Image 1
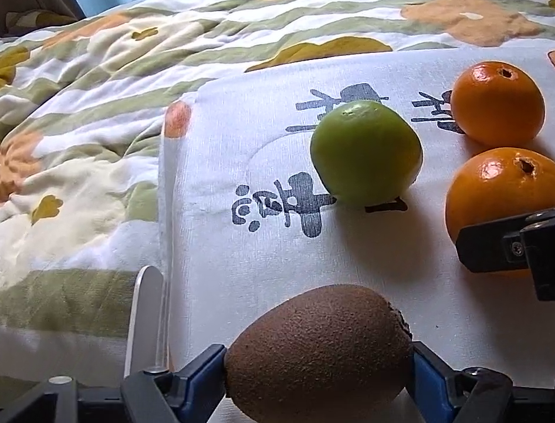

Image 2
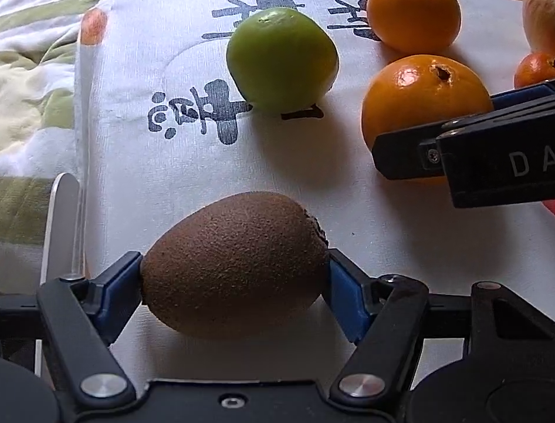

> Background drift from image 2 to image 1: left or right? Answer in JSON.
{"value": "right"}
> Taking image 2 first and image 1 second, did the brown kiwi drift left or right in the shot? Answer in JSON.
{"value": "right"}
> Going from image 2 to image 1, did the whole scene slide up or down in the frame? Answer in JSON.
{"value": "down"}
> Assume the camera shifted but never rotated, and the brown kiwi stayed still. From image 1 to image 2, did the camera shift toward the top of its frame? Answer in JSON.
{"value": "no"}
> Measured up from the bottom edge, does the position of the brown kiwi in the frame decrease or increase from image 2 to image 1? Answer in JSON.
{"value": "decrease"}
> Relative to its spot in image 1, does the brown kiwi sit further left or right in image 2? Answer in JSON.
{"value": "left"}
